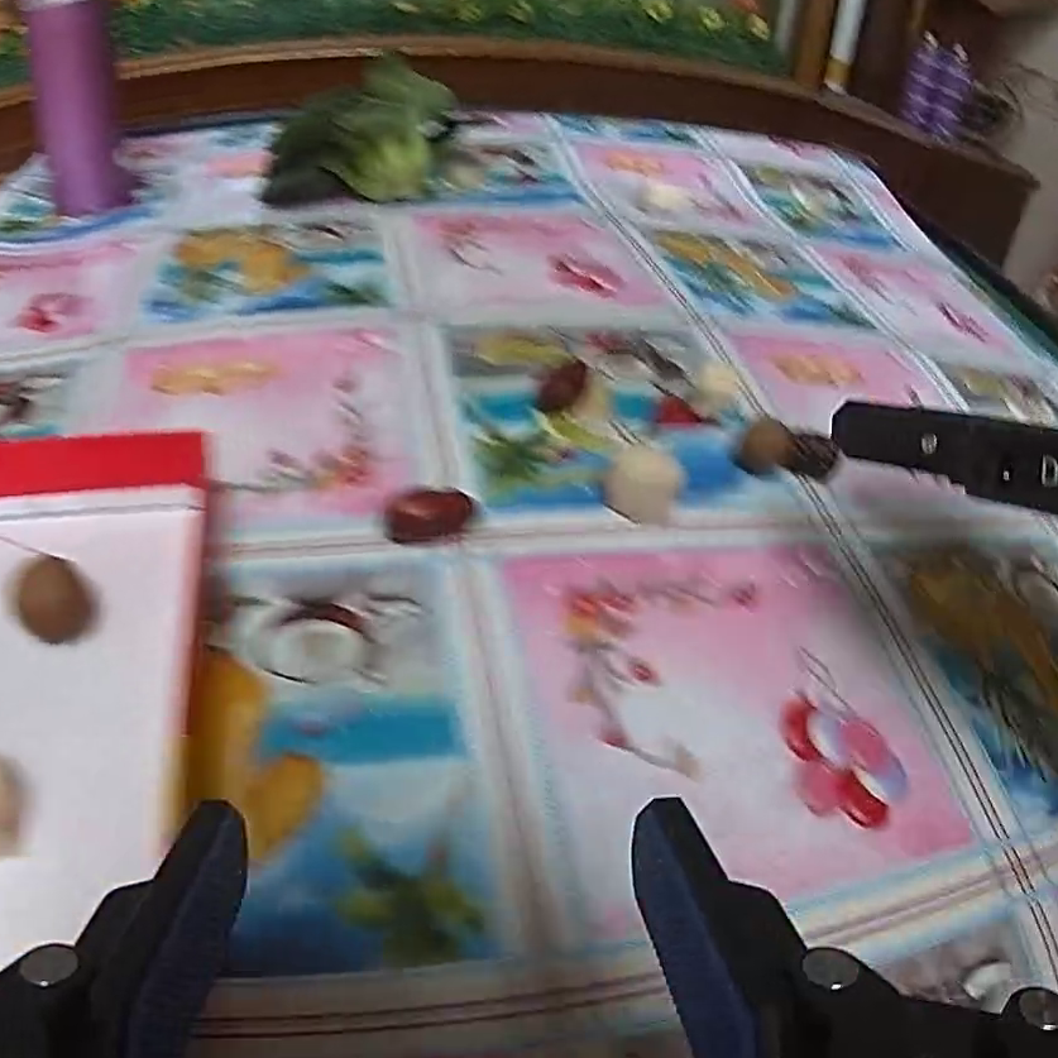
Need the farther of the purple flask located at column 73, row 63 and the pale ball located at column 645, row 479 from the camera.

I think the purple flask.

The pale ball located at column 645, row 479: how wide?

It measures about 2.7cm.

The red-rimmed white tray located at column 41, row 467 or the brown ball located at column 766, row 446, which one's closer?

Looks like the red-rimmed white tray.

